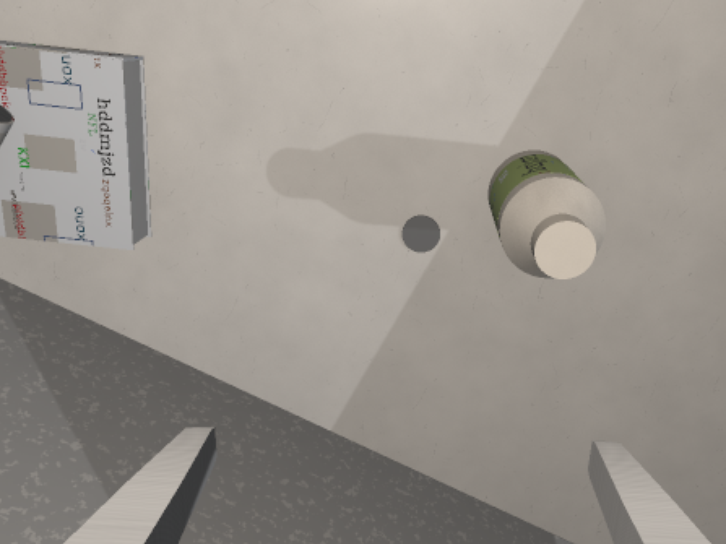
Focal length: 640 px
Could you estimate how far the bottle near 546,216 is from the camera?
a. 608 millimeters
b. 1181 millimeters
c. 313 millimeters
c. 313 millimeters

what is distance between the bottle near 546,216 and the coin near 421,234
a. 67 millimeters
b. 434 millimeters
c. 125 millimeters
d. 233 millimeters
c. 125 millimeters

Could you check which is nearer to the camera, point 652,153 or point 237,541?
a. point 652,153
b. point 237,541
a. point 652,153

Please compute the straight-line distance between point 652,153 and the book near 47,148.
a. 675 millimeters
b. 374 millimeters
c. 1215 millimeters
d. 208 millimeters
b. 374 millimeters

